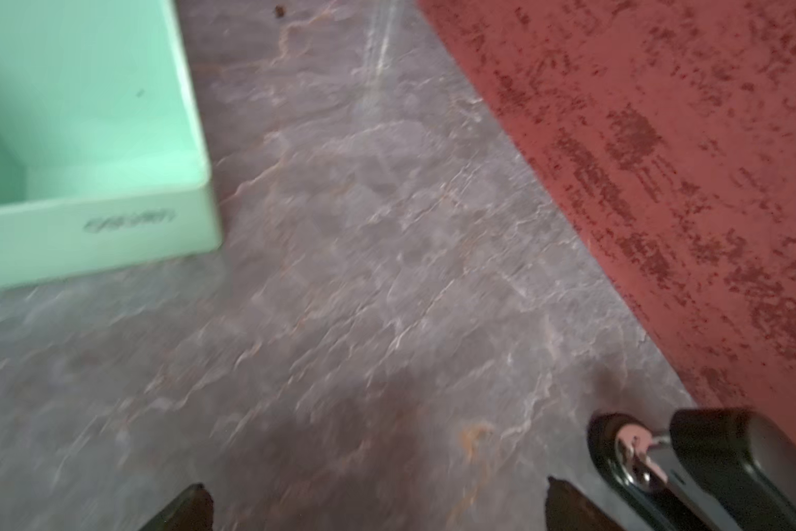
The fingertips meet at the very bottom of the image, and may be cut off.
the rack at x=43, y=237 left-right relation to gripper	Left
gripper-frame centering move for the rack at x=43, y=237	12.8 centimeters left, 5.0 centimeters up
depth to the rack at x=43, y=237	13.4 centimeters
